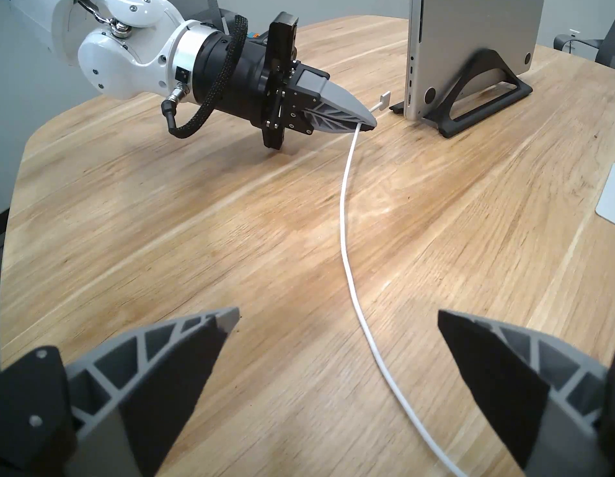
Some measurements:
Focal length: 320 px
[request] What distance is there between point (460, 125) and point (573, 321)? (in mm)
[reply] 253 millimetres.
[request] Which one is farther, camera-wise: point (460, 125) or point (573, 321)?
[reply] Point (460, 125).
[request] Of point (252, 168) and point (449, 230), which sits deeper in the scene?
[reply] Point (252, 168).
